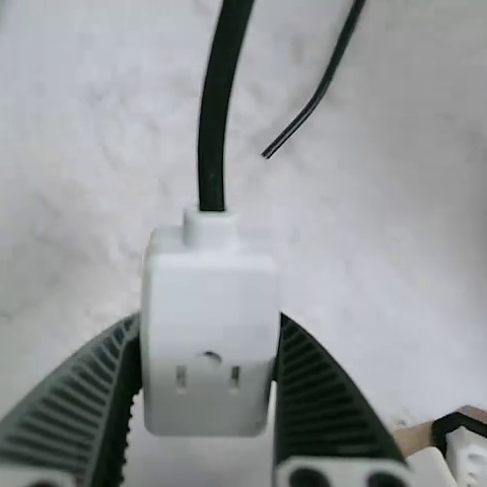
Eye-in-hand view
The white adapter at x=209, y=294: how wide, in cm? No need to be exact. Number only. 3
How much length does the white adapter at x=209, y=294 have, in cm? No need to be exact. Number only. 6
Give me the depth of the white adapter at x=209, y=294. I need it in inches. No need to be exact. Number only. 4
